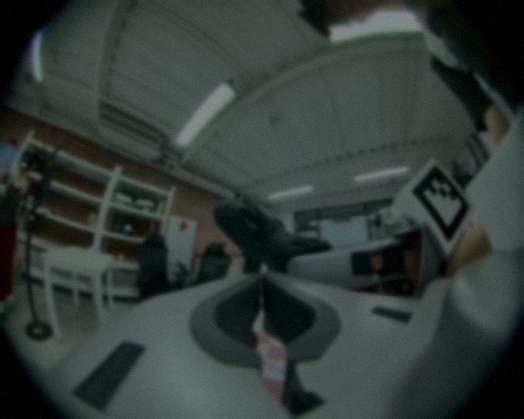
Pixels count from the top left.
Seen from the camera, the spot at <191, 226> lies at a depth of 7.0 ft.
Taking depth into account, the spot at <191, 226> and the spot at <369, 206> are 17.1 ft apart.
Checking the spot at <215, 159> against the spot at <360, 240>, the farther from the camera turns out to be the spot at <360, 240>.
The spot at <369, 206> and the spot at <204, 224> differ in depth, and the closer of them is the spot at <204, 224>.
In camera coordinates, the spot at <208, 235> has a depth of 10.0 ft.
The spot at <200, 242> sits 9.3 ft from the camera.
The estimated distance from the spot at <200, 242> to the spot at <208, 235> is 0.9 ft.
